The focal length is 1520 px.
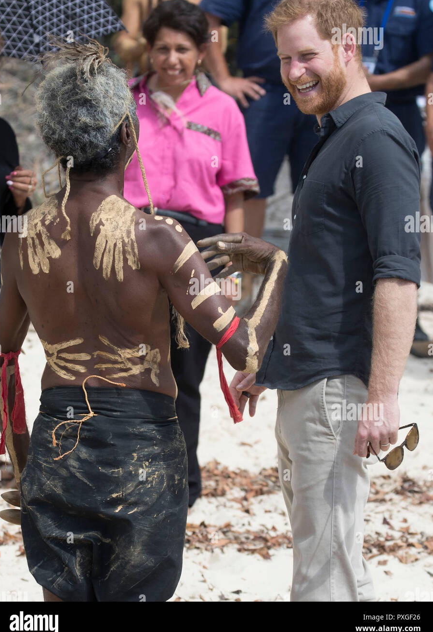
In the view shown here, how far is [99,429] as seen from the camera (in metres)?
3.96

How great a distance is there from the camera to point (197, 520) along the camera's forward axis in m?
7.60

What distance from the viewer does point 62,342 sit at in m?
4.07

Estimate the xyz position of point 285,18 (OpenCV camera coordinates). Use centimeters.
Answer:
(21, -92, 470)

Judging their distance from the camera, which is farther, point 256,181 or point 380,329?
point 256,181

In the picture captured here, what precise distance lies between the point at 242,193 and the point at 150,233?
3851 millimetres

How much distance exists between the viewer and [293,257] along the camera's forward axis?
16.0ft

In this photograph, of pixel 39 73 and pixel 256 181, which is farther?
pixel 256 181

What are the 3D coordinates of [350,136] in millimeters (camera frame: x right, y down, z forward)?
(397, -530, 4483)

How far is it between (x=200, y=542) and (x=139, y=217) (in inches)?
138

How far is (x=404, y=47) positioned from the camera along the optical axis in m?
10.5

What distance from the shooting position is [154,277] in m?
3.91

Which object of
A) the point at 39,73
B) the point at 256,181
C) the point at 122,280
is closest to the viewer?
the point at 122,280

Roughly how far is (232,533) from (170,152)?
1.87 metres

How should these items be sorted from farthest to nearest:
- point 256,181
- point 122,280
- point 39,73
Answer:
1. point 256,181
2. point 39,73
3. point 122,280

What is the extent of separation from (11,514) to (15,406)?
1.16 feet

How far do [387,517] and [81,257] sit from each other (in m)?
4.11

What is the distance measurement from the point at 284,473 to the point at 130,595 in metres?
1.25

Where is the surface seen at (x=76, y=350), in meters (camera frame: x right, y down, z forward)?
(-0.37, 0.09, 4.04)

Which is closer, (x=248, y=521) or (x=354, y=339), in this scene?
(x=354, y=339)

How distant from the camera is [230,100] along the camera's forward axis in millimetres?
7695

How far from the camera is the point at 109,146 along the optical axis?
3.93 m

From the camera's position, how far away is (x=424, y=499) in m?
8.04
